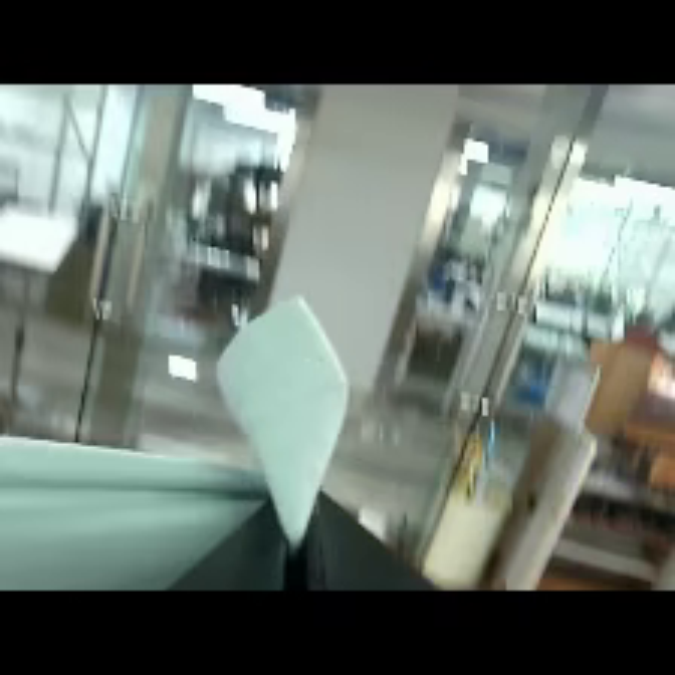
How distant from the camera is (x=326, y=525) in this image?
0.554ft

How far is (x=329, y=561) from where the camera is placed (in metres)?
0.149

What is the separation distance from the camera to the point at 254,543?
0.512 ft

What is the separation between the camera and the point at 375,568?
14.2cm

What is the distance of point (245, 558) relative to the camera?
14.5cm
